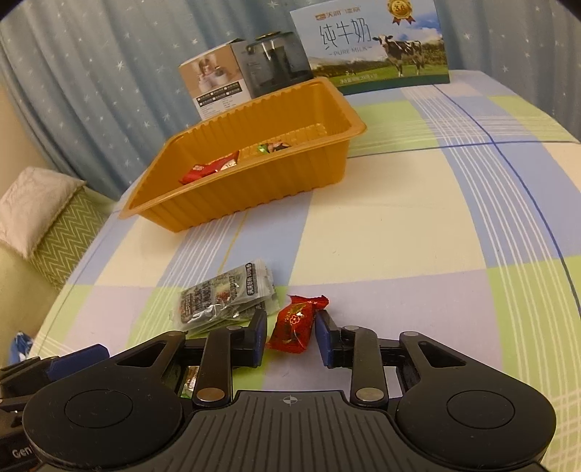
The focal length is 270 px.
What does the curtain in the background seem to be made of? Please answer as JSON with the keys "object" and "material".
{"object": "curtain", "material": "fabric"}
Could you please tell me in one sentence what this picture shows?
A black gripper is reaching toward a small red wrapped item on a table with a striped cloth, with other packets and an open container nearby.
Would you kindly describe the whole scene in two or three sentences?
A table covered with a pastel striped cloth holds an orange-yellow tray with a few small wrapped items inside, and more small packets lie in front of it near a black gripper. Behind the tray are a carton with a cow on it, a brown box and a dark container. A grey curtain hangs in the background, and cushions can be seen on the left.
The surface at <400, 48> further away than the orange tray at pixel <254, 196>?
Yes.
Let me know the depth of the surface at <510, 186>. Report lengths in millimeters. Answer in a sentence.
It's 189 mm away.
